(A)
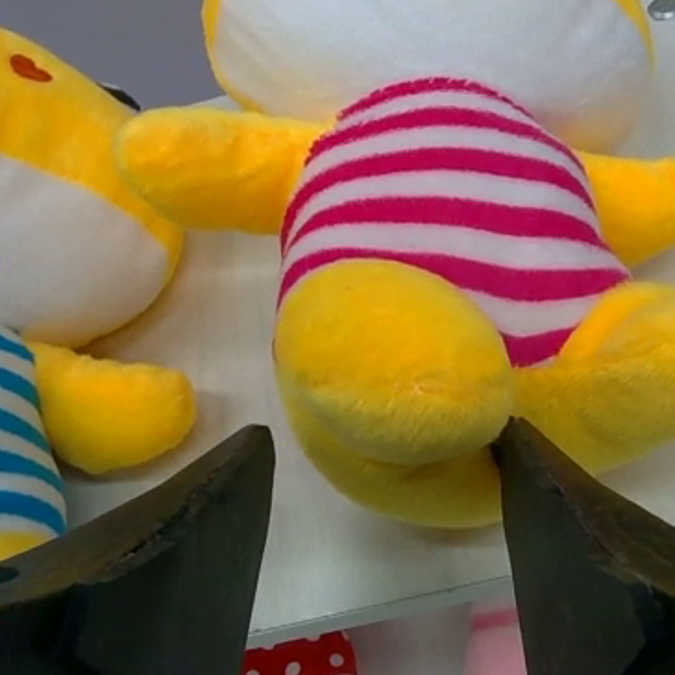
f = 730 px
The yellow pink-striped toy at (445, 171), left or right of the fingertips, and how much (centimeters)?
right by 1.3 centimetres
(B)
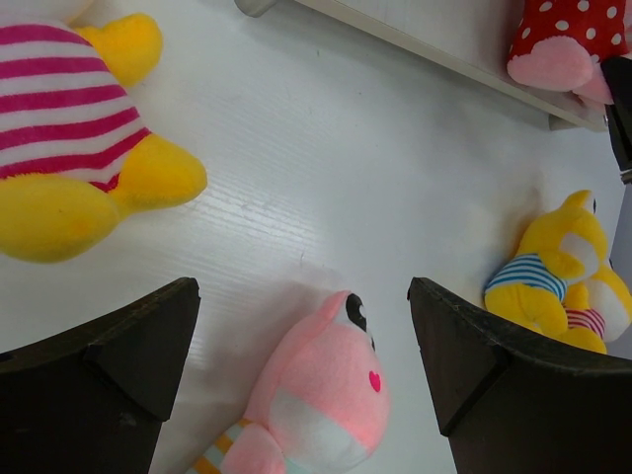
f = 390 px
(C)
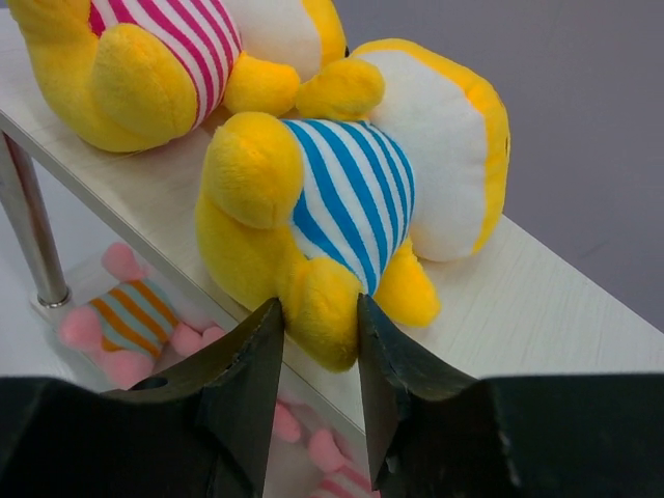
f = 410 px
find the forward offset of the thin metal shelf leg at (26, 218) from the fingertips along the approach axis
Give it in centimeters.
14.4 centimetres
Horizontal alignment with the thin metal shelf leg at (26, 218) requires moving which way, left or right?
left
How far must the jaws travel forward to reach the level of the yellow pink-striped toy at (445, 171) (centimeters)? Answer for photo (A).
4.5 centimetres
